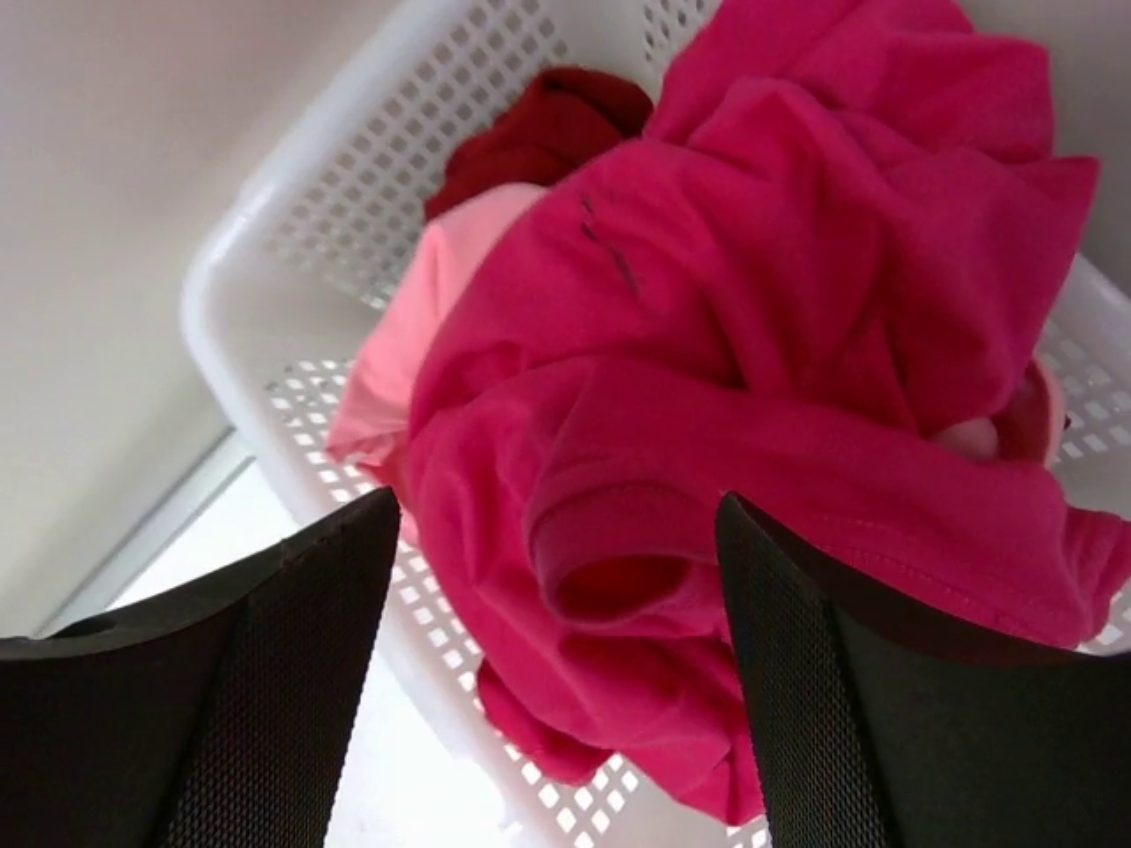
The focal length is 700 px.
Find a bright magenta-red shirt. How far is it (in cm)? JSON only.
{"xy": [796, 318], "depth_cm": 18.7}
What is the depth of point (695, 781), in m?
0.222
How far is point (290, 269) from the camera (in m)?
0.312
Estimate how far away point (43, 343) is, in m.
0.289
